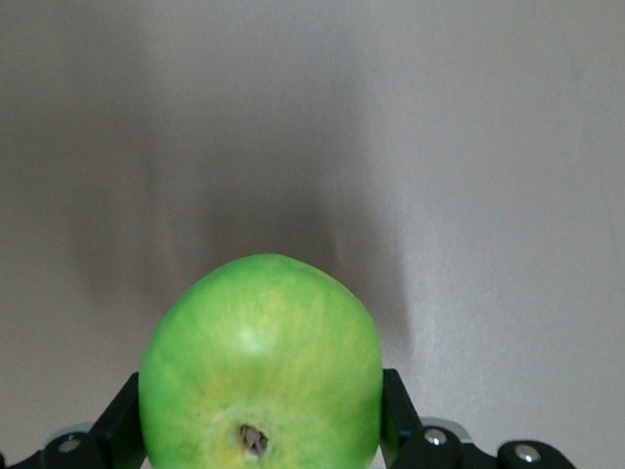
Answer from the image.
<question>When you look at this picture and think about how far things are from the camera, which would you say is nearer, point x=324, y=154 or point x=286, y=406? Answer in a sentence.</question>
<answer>It's point x=286, y=406.</answer>
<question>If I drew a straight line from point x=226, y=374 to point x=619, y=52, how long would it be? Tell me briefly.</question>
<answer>Roughly 8.5in in a straight line.</answer>
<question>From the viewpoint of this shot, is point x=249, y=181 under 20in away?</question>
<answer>yep</answer>
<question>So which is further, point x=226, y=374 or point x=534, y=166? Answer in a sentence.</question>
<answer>The farther one is point x=534, y=166.</answer>
